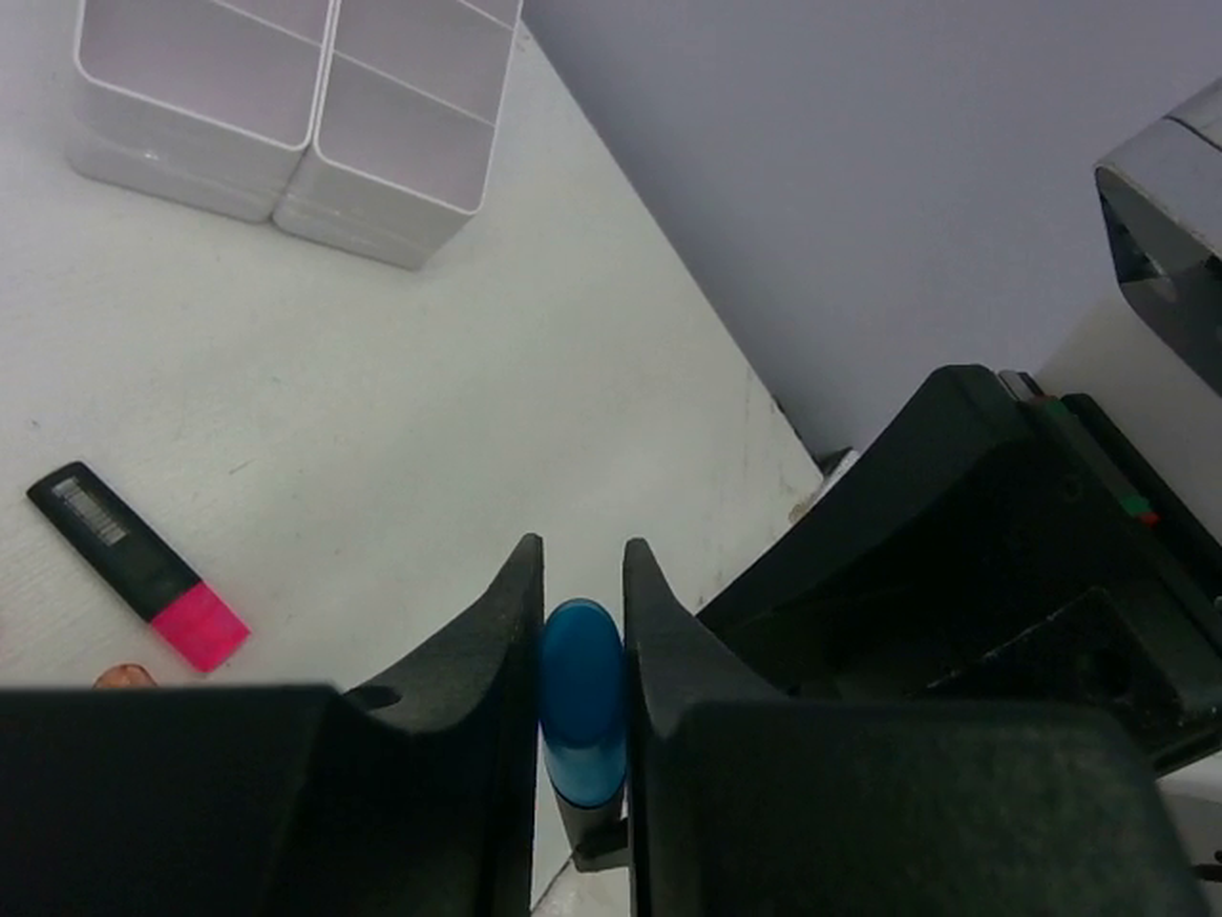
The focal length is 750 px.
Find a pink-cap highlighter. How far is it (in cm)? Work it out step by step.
Pixel: (149, 577)
Opposite edges: (49, 476), (229, 657)
Size in pixels = sqrt((229 - 49)**2 + (657 - 476)**2) = 255 px
Actual size ~ 10.5 cm
Distance from the camera = focal length * actual size / size in pixels = 750 * 10.5 / 255 = 30.9 cm
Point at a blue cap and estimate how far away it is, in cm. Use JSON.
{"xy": [579, 648], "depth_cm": 11.3}
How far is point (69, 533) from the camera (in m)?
0.307
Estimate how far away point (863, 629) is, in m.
0.176
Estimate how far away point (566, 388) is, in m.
0.512
